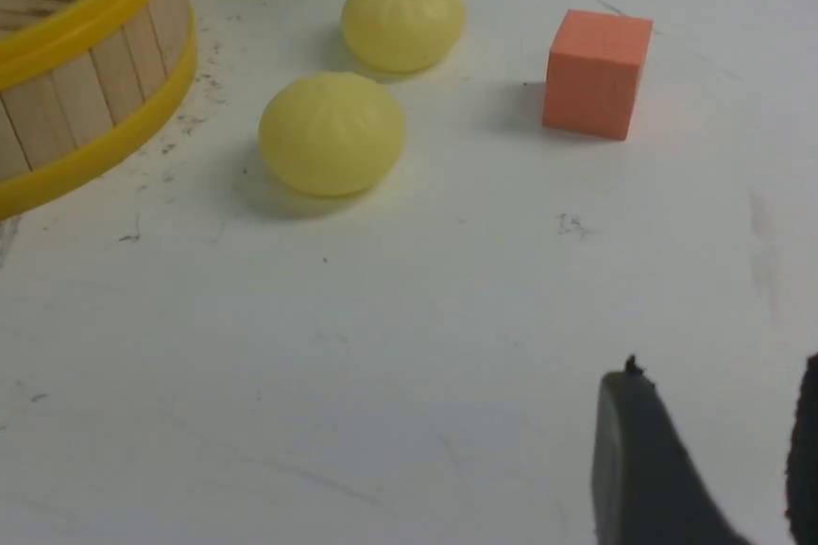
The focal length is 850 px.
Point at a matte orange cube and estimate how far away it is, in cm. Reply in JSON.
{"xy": [601, 43], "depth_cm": 32.8}
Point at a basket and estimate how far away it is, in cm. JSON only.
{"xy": [5, 78], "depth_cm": 29.2}
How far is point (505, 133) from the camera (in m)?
0.35
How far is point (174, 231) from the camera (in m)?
0.31
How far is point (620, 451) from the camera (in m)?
0.09
